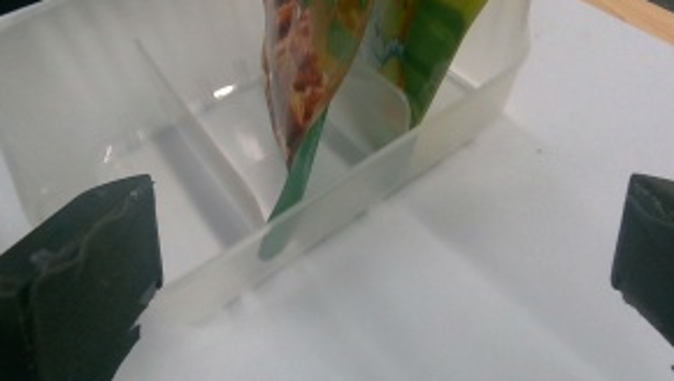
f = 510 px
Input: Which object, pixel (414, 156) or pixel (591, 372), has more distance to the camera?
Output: Pixel (414, 156)
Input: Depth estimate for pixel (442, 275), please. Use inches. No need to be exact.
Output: 9 inches
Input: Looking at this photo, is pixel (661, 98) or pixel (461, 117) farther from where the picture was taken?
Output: Pixel (661, 98)
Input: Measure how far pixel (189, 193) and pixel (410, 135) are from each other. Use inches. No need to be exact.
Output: 5 inches
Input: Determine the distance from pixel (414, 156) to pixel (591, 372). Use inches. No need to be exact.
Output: 5 inches
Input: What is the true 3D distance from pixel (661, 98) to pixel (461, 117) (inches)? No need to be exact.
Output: 5 inches
